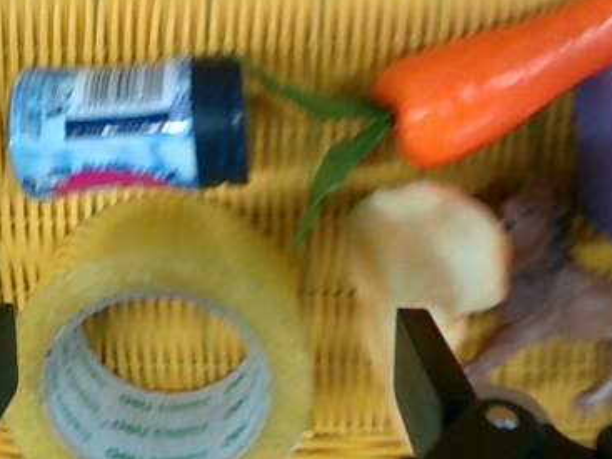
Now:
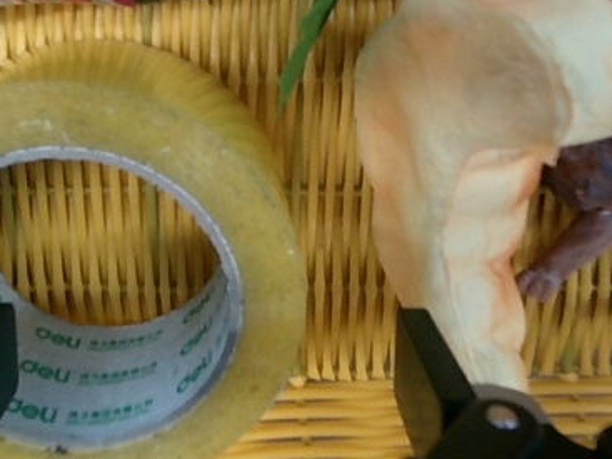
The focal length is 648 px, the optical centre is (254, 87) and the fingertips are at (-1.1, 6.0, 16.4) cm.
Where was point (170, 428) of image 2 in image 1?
out of view
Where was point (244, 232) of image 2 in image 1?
[271, 343]
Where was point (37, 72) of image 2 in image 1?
[139, 241]
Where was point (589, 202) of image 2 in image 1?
[509, 317]
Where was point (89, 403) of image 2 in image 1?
[163, 452]
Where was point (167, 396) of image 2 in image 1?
[217, 449]
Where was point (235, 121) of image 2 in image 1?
[265, 267]
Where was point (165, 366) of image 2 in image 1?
[214, 426]
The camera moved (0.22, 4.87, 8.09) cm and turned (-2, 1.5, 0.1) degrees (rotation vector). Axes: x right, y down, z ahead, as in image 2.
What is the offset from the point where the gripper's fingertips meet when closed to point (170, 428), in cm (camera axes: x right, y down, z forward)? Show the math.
Match in image 1: out of view, so can't triangulate
Depth ≈ 16.5 cm
Right of the camera = (x - centre x) · depth / focal length = (170 - 254) · 16.5 / 648 = -2.1 cm
Down from the camera = (y - centre y) · depth / focal length = (428 - 87) · 16.5 / 648 = 8.7 cm
From the fingertips = (right, down, depth) - fingertips = (-2.1, 8.7, 16.5) - (-1.1, 6.0, 16.4) = (-1.0, 2.7, 0.1) cm
Between the fingers? no
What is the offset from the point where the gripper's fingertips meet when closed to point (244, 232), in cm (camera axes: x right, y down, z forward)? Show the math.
Match in image 1: (271, 343)
Lens distortion: small
With the camera's turn undone = (271, 343) rotated by (2, -1.5, -0.1) degrees = (254, 317)
Parallax in y = 317 - 232 = 85 px
Pixels from centre = 317 - 87 = 230 px
Depth = (focal length · move down - pixels from centre · move ahead) / parallax = (648 · 4.87 - 230 · 8.09) / 85 = (3155.76 - 1860.7) / 85 = 1295.06 / 85 = 15.2 cm
Right of the camera = (x - centre x) · depth / focal length = (244 - 254) · 15.2 / 648 = -0.2 cm
Down from the camera = (y - centre y) · depth / focal length = (232 - 87) · 15.2 / 648 = 3.4 cm
From the fingertips = (right, down, depth) - fingertips = (-0.2, 3.4, 15.2) - (-1.1, 6.0, 16.4) = (0.9, -2.6, -1.2) cm
Between the fingers? no
